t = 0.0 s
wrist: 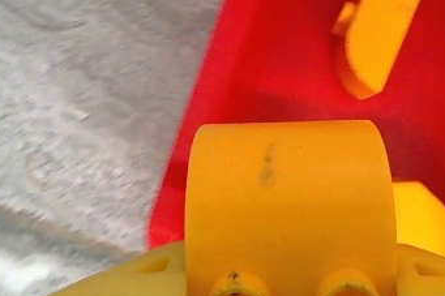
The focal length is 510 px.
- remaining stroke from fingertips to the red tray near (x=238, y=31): 62 millimetres.
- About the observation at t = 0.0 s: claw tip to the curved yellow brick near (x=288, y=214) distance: 26 millimetres.
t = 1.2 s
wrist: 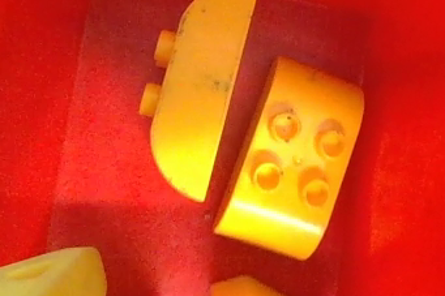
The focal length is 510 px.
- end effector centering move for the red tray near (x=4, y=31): 57 millimetres left, 38 millimetres up.
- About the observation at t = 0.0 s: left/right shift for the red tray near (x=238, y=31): 14 millimetres left.
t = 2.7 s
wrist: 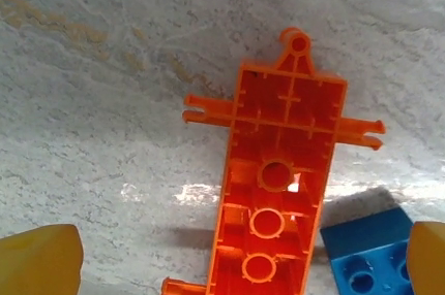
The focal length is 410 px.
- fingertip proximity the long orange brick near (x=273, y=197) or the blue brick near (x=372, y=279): The long orange brick.
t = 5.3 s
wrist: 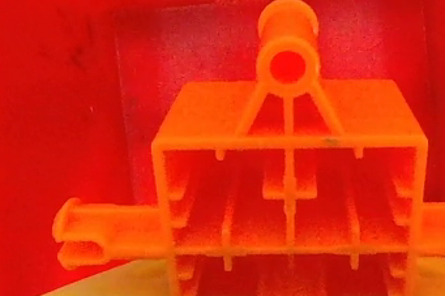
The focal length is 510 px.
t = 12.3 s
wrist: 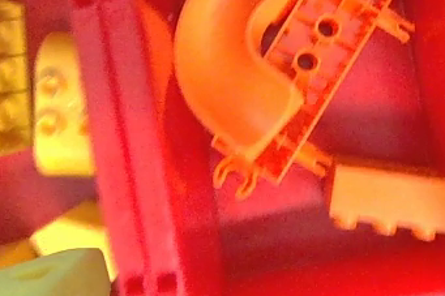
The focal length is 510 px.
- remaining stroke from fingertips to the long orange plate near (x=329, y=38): 124 millimetres.
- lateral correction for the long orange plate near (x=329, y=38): 16 millimetres right.
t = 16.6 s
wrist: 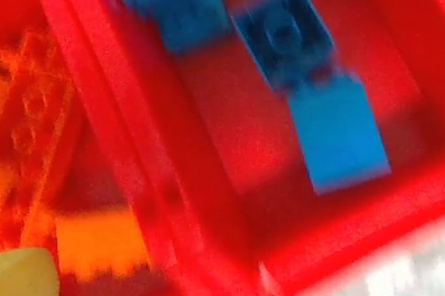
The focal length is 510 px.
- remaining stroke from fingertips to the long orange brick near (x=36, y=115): 131 millimetres.
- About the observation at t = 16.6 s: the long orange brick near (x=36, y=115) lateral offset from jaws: 114 millimetres left.
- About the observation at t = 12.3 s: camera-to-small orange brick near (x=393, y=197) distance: 197 millimetres.
